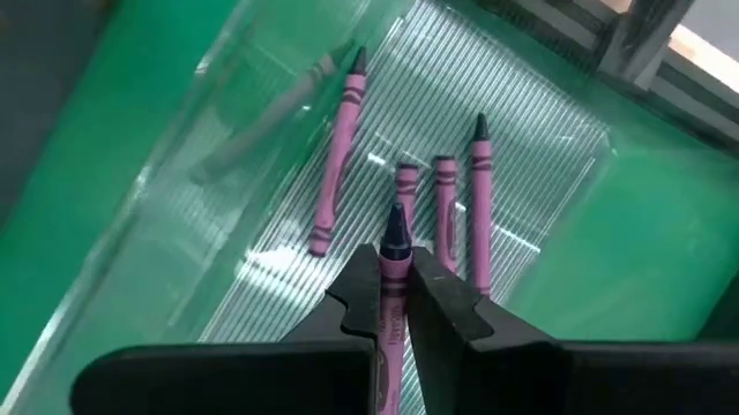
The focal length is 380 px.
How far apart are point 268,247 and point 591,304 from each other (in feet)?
0.553

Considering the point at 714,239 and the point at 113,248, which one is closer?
the point at 113,248

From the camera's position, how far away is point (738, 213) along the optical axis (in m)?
0.196

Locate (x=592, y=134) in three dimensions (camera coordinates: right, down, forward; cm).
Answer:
(10.8, -3.4, 17.9)

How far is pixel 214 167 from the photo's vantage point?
0.170 m

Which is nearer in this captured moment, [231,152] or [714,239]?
[231,152]

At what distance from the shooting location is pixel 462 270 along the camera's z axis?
0.586 ft

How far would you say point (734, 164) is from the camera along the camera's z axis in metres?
0.191

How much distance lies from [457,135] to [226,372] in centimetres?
15.7

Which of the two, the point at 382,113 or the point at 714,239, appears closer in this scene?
the point at 382,113

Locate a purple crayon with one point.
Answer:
[393, 268]

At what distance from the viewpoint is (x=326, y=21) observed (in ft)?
0.544

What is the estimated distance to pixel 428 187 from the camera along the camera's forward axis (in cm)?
17.4

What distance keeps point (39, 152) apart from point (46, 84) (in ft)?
0.094

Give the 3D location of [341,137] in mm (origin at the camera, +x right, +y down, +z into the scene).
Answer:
(-12, -30, 166)

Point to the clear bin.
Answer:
[543,104]

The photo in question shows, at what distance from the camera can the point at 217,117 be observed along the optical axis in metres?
0.167

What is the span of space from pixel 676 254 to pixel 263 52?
0.231 metres

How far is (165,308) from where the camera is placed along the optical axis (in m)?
0.176
